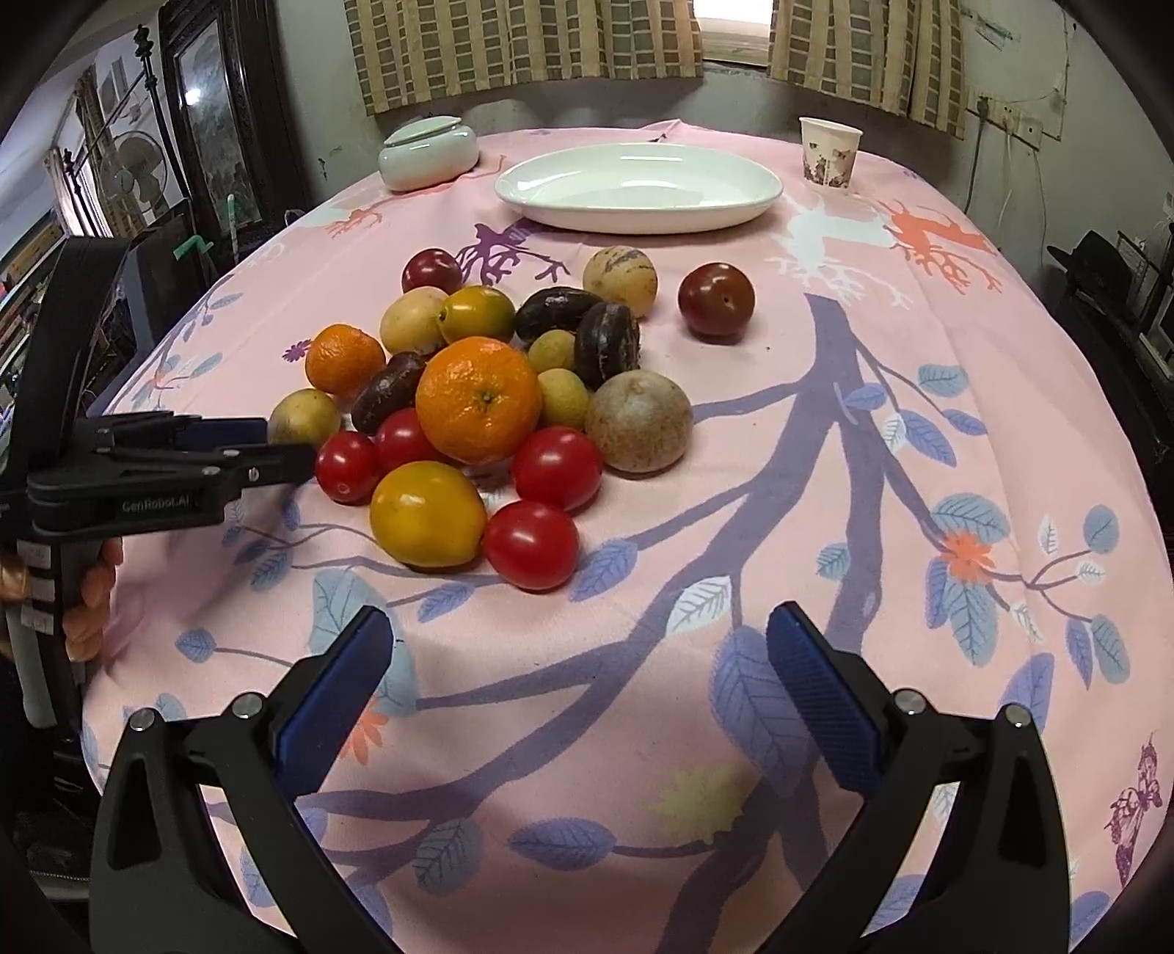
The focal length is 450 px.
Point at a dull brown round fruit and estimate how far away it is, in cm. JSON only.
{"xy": [637, 425], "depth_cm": 15.8}
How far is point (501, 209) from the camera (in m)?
0.369
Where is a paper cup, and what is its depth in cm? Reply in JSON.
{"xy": [829, 144], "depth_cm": 31.7}
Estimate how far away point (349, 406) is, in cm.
21.4
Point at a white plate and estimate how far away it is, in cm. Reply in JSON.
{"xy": [617, 187], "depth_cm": 37.6}
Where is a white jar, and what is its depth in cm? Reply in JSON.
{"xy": [430, 150], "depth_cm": 43.2}
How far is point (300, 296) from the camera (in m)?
0.318
